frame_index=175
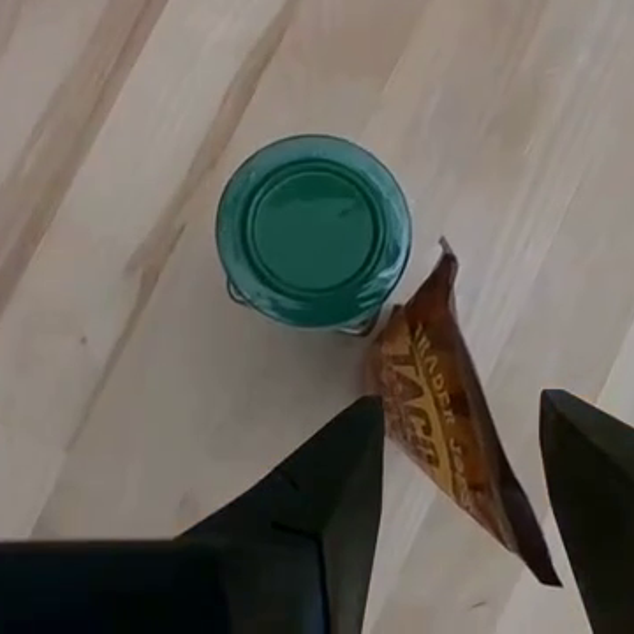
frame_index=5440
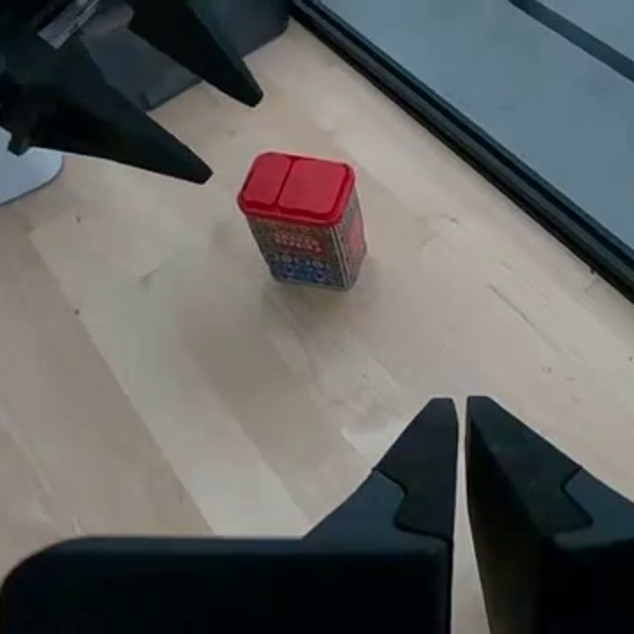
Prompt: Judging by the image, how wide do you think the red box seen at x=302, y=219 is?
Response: 0.076 metres

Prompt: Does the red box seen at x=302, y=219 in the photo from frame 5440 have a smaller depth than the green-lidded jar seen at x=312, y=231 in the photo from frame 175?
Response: no

